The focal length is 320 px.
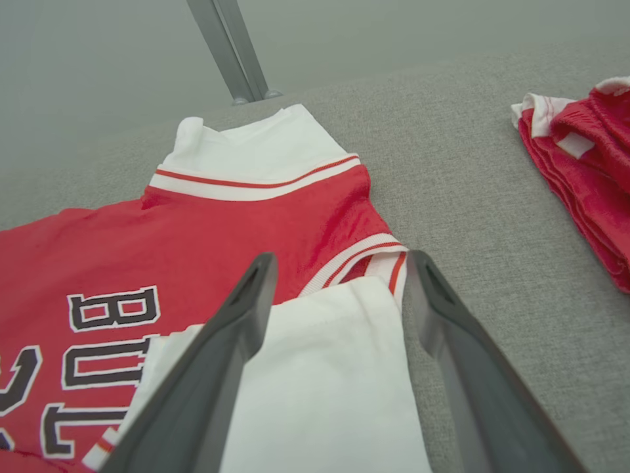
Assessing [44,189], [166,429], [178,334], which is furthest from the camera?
[44,189]

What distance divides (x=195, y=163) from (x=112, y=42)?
494 mm

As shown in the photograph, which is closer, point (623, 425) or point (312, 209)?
point (623, 425)

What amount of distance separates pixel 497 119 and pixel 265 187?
179 millimetres

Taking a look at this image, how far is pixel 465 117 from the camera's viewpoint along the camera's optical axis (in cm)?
24.4

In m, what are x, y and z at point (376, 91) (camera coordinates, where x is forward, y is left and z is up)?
(0.304, -0.059, 0.138)

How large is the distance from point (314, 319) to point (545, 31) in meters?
0.663

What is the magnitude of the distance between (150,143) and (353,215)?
252 mm

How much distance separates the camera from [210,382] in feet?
0.222

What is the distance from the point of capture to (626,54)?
268 mm

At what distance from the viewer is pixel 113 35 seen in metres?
0.552

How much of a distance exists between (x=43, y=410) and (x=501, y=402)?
8.70 inches

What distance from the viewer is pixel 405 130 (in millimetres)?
248

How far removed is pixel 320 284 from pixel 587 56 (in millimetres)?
327

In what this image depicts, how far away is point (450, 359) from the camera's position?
0.235ft

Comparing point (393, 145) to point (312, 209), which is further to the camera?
point (393, 145)

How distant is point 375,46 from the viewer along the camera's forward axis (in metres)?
0.553

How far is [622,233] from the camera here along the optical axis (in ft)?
0.473

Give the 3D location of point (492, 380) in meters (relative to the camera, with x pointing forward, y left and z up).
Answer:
(0.063, -0.036, -0.029)

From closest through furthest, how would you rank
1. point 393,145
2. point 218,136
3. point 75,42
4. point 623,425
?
point 623,425 < point 393,145 < point 218,136 < point 75,42

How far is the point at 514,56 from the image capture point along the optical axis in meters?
0.300

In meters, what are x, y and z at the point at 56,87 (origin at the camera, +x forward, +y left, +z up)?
(0.625, 0.505, 0.290)

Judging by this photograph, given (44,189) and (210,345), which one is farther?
(44,189)
